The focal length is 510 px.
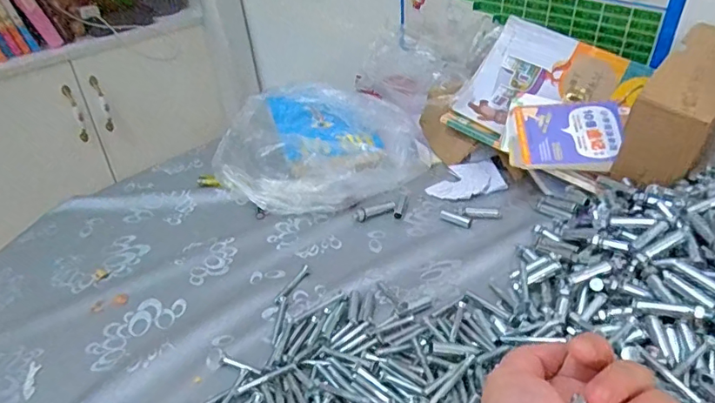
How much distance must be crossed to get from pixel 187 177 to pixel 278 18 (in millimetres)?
766

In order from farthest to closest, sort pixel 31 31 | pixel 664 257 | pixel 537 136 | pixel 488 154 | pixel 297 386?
pixel 31 31, pixel 488 154, pixel 537 136, pixel 664 257, pixel 297 386

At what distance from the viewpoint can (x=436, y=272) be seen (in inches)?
21.38

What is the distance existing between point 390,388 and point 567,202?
0.326m

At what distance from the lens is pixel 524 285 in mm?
507

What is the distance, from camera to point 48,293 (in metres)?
0.544

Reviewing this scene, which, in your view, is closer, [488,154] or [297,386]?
[297,386]

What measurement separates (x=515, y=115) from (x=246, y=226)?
36.5cm

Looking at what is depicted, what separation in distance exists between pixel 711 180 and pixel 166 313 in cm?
57.4

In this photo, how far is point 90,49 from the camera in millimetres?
1192

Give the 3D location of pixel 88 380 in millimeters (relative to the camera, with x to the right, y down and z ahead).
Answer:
(-240, 160, 452)

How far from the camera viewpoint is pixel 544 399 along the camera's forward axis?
20.9 cm

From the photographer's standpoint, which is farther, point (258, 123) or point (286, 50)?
point (286, 50)

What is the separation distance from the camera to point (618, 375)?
226 millimetres

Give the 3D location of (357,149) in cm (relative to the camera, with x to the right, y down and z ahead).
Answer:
(0.1, -7.4, 72.1)

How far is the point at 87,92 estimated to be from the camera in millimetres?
1233

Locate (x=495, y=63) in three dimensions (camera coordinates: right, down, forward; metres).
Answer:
(0.202, -0.202, 0.742)

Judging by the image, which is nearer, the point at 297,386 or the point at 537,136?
the point at 297,386

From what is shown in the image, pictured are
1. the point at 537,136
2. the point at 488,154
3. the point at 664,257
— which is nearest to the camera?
the point at 664,257

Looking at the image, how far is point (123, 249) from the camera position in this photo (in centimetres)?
60.3

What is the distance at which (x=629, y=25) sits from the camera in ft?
2.269

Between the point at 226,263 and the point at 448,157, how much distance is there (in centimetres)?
33.6

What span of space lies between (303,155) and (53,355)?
354mm
